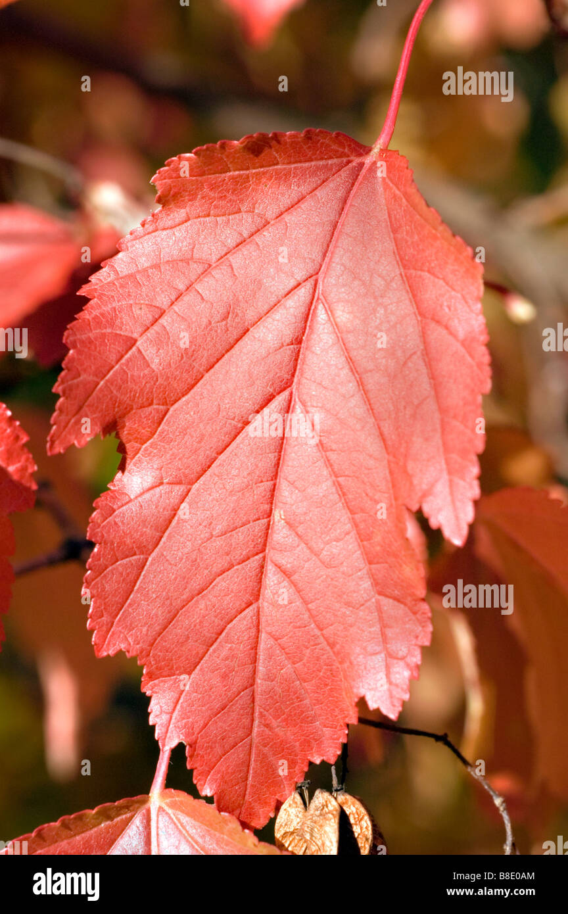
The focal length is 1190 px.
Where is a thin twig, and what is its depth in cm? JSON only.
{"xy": [465, 763], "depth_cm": 13.2}
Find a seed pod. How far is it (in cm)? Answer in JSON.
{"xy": [328, 826], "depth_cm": 12.3}
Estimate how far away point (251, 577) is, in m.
0.12
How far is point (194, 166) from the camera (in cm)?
11.9
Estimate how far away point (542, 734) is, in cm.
16.4
